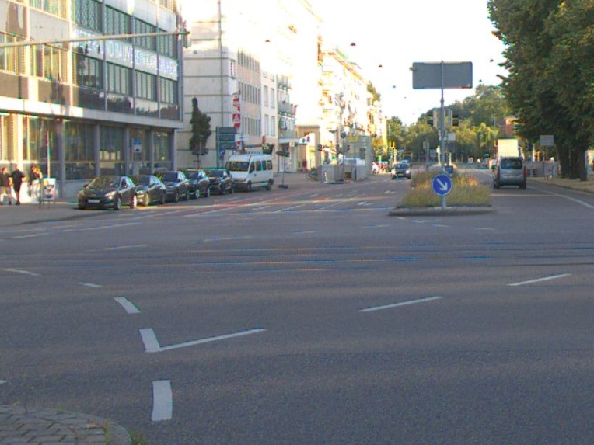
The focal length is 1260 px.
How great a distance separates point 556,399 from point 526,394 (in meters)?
0.30

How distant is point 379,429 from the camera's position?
7589mm

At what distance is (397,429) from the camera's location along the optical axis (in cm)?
757

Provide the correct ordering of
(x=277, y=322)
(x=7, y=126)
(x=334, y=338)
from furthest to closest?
(x=7, y=126)
(x=277, y=322)
(x=334, y=338)

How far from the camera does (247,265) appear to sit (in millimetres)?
19425

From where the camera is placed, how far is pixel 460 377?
30.2 feet

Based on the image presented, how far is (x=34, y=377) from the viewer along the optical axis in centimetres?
973

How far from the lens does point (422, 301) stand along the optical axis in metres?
13.8

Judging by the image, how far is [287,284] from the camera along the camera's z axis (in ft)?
51.8

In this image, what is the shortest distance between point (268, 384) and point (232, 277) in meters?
8.19

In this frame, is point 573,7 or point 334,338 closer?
point 334,338

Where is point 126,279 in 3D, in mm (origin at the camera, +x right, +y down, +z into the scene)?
(-2258, 732, 17454)

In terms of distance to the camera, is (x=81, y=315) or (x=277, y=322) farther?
(x=81, y=315)

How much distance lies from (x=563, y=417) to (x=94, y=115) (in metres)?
68.5

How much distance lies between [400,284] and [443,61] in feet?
87.8

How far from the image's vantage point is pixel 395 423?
7.67m

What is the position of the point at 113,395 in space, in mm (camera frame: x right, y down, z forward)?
(-1242, 1129, 8960)

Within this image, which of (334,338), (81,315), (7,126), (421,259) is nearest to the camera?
(334,338)

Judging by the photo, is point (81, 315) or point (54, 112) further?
point (54, 112)

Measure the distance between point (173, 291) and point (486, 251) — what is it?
6.70m

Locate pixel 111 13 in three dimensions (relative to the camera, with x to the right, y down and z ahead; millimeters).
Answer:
(-11322, -12327, 79633)

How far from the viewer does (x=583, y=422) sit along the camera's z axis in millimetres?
7547

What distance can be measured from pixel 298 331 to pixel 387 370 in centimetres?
222
